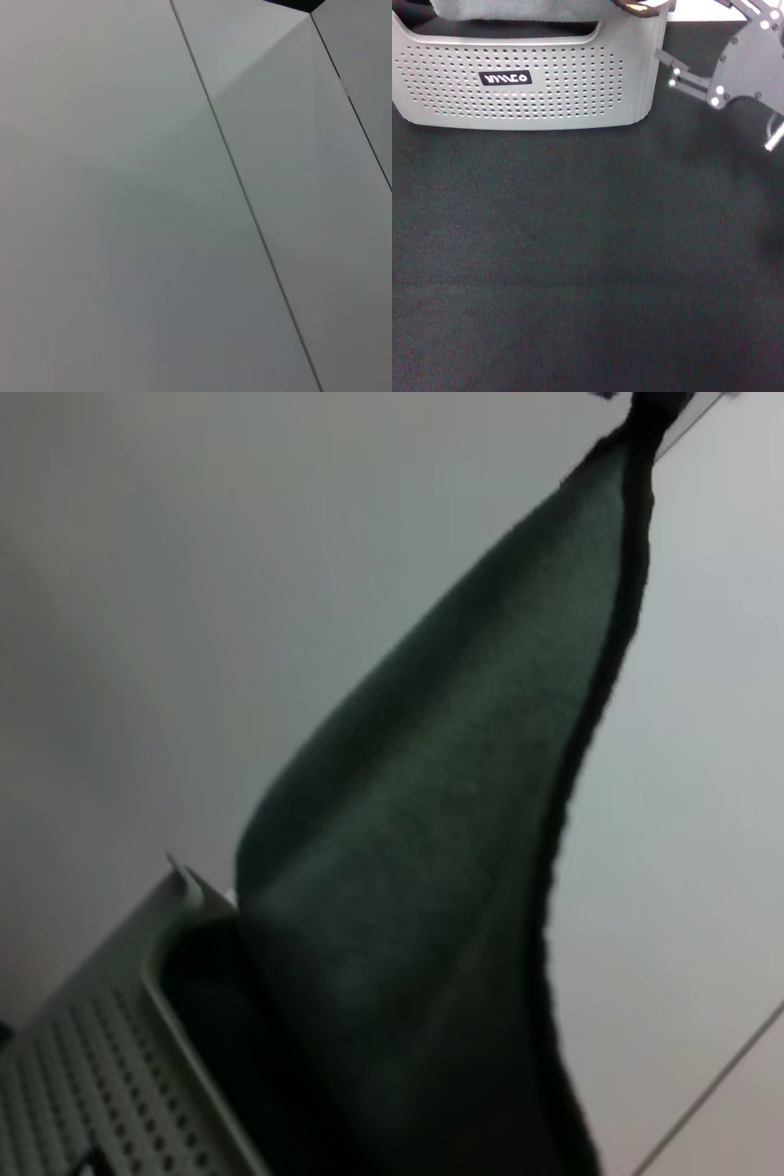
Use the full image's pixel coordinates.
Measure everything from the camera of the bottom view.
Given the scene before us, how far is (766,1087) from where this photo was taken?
0.56 m

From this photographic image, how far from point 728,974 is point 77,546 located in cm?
49.4

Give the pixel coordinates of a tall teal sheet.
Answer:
[434,930]

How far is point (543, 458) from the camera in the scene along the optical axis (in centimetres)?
81.4

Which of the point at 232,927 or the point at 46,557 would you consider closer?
the point at 232,927

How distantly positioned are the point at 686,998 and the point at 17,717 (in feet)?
1.55

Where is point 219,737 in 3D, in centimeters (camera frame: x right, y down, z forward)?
(-13.2, -3.6, 76.1)

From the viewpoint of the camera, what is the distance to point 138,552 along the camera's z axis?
27.02 inches

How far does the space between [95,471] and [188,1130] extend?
1.544 feet

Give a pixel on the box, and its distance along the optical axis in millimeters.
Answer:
[62, 1080], 395 millimeters

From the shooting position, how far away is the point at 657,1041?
0.57m

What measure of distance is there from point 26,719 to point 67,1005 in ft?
1.02

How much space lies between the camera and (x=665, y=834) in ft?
2.09

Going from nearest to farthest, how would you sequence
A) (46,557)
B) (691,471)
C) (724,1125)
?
1. (724,1125)
2. (46,557)
3. (691,471)

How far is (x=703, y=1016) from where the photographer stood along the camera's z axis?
0.57 meters

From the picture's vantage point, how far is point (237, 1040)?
0.36 meters

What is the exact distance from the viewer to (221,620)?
28.76 inches

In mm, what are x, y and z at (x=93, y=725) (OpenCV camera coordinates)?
(-212, -41, 712)
